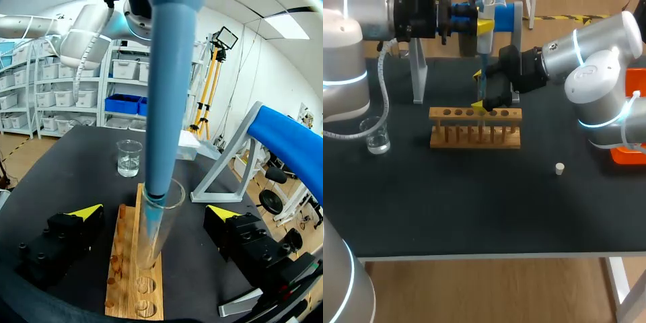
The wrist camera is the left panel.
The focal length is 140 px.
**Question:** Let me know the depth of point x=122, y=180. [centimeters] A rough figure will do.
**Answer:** approximately 36 cm

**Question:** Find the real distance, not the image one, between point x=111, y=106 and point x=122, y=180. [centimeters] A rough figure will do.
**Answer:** approximately 147 cm

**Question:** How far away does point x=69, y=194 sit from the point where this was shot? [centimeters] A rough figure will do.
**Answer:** approximately 27 cm

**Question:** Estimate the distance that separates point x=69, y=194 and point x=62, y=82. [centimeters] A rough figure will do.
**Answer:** approximately 239 cm

